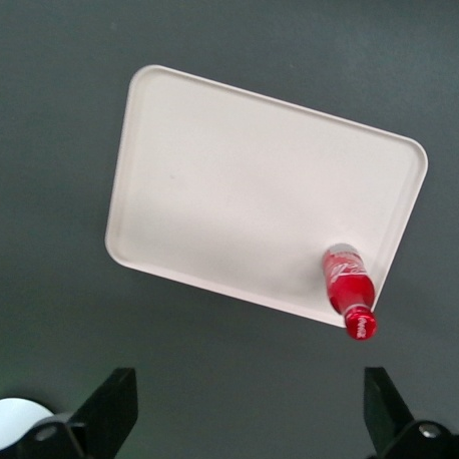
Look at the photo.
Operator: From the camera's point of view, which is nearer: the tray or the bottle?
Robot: bottle
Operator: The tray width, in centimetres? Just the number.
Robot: 26.5
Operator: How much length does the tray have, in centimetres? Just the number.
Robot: 38.3
